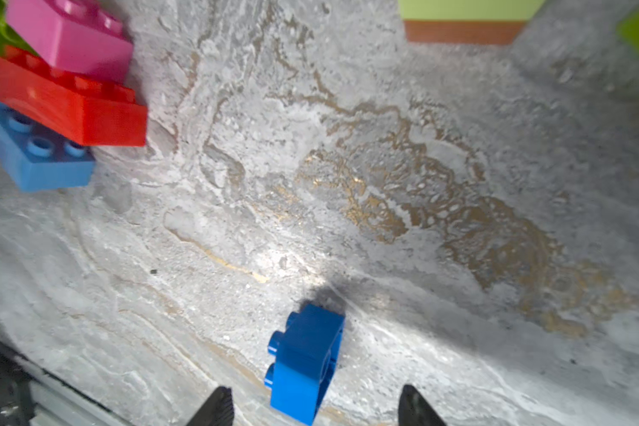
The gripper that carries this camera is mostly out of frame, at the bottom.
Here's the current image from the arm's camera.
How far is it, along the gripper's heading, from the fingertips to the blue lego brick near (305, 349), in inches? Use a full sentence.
Only counting the approach direction, the blue lego brick near (305, 349) is forward of the fingertip plane by 0.7 in.
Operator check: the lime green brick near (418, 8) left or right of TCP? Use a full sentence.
In the photo, the lime green brick near (418, 8) is found to the right of the gripper.
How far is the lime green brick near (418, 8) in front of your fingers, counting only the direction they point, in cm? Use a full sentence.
The forward distance from the fingertips along the tool axis to the lime green brick near (418, 8) is 2.9 cm.
